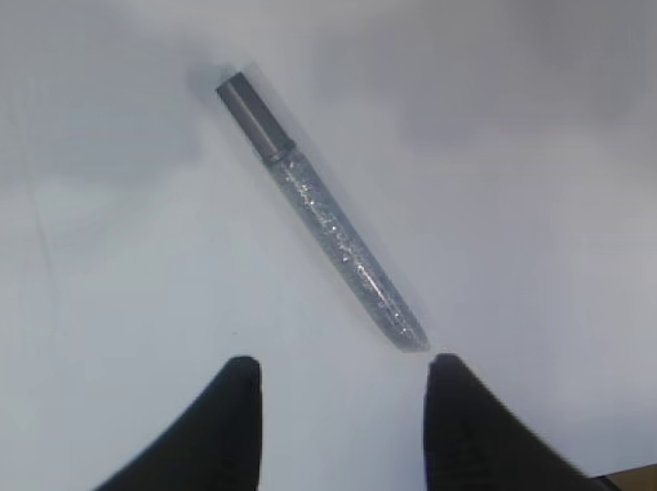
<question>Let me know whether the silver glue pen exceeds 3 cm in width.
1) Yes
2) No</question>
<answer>2) No</answer>
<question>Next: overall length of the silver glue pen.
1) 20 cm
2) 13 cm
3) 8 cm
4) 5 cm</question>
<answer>2) 13 cm</answer>
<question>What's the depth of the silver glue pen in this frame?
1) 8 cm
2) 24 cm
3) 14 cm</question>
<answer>2) 24 cm</answer>
